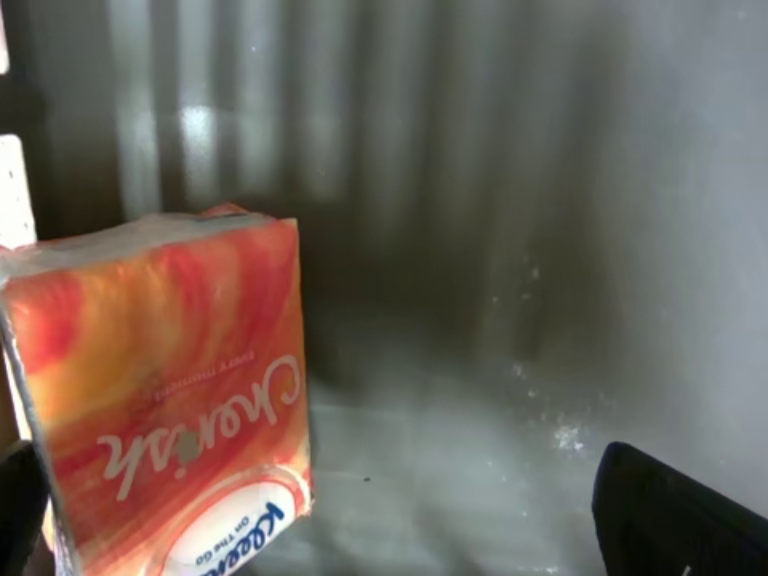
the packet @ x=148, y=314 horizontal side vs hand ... Left
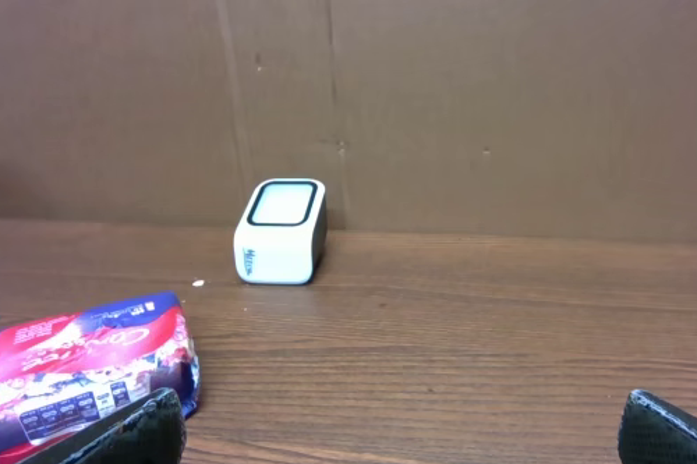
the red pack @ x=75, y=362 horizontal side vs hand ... Left
